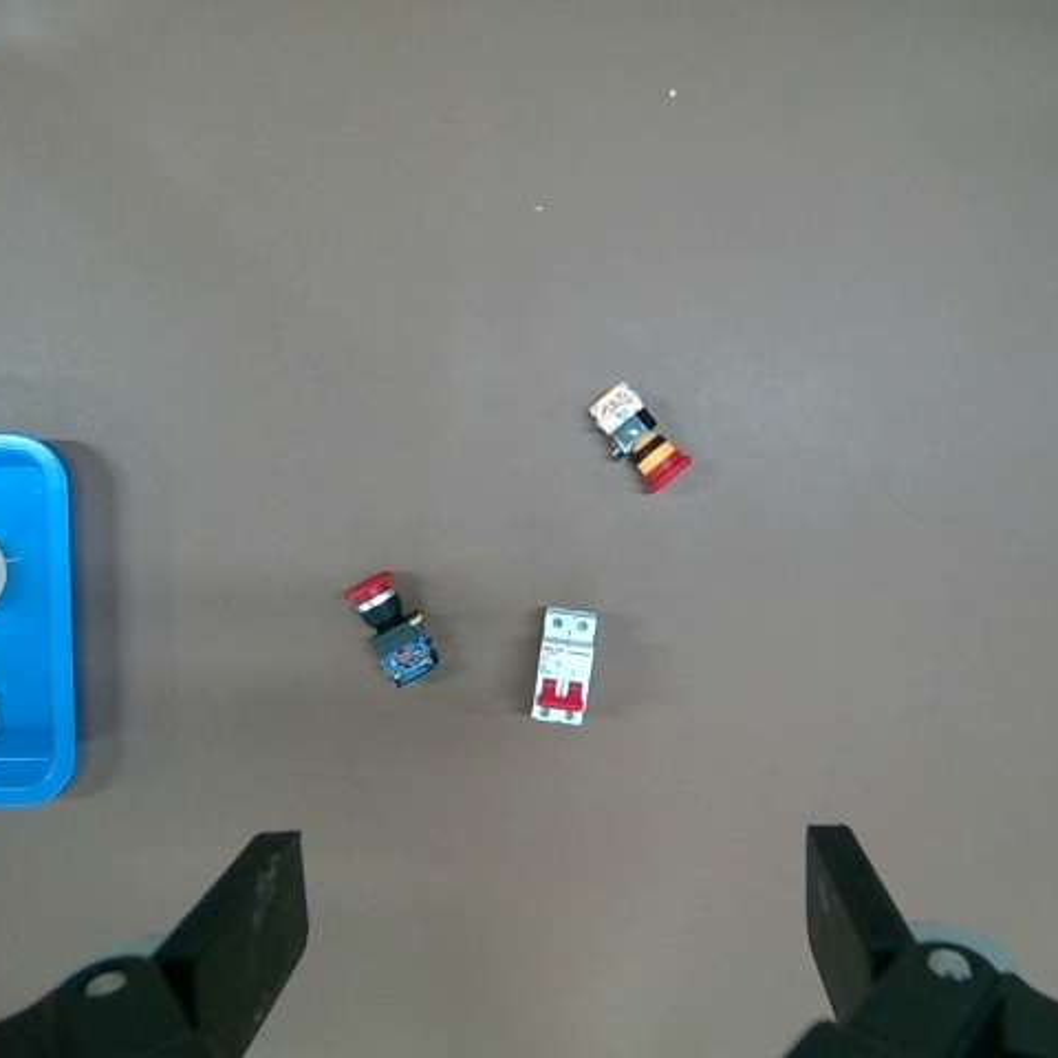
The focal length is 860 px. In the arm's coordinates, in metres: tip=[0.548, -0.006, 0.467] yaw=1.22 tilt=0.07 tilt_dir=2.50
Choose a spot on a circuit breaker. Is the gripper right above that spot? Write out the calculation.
Circuit breaker: pixel (569, 660)
Where the gripper would land: (578, 580)
Gap right in the image ≈ -0.006 m
Gap up in the image ≈ -0.047 m
Image right, in the arm's axes = (cos(yaw), sin(yaw)) = (cos(1.22), sin(1.22)) = (0.344, 0.939)
Image up, in the arm's axes = (-sin(yaw), cos(yaw)) = (-0.939, 0.344)
Move = gap right · image right + gap up · image up = -0.006 · (0.344, 0.939) + (-0.047) · (-0.939, 0.344) = (0.042, -0.022) m
New position = tip + move = (0.548, -0.006) + (0.042, -0.022) = (0.590, -0.028) m
Length of the move = √(0.042² + (-0.022)²) = 0.047 m
Lined up (within 0.02 m)? 0.047 ≥ 0.02, so no
